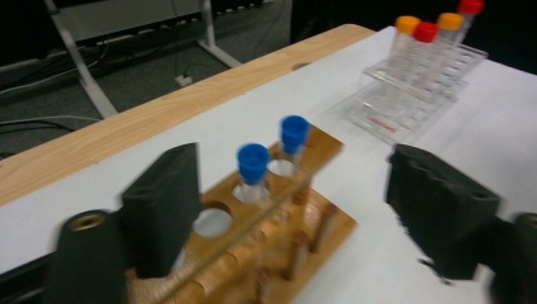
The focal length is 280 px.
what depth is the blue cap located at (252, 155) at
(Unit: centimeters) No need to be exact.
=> Around 14 centimeters
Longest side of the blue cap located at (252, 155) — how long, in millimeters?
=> Around 21 millimeters
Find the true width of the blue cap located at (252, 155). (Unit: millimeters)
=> Around 14 millimeters
